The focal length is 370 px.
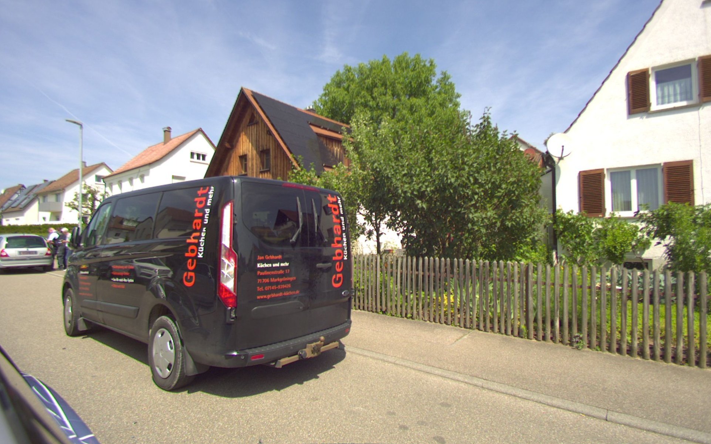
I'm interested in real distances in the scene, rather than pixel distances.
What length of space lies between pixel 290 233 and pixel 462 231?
3810mm

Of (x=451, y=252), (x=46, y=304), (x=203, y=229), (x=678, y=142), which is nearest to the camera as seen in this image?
(x=203, y=229)

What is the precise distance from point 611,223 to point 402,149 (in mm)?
7479

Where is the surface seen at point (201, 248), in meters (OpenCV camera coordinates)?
(-1.35, 0.23, 3.22)

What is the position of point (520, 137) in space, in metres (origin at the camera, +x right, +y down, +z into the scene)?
(2.88, -1.43, 6.48)

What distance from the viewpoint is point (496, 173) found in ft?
19.6

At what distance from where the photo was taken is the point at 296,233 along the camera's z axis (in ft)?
11.5

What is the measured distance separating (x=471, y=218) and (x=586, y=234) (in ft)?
23.3

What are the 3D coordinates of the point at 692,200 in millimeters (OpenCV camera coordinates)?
(8862, -541, 9886)

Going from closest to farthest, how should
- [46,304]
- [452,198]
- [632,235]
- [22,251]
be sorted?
[452,198] → [46,304] → [632,235] → [22,251]

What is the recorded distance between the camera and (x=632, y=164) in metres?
10.7

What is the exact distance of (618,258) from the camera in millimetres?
9604

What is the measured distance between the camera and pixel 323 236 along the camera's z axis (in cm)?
374

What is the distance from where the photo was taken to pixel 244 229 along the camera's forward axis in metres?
3.13

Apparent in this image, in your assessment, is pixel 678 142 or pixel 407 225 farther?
pixel 678 142

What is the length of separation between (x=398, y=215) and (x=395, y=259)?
1546mm

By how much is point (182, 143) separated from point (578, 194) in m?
31.3

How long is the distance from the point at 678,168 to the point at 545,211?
6.85 m

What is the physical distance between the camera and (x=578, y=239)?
11504 mm

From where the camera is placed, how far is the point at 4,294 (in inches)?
350

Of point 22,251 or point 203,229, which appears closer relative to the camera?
point 203,229

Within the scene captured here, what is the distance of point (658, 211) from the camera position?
9070mm

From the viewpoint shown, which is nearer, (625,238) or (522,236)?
(522,236)
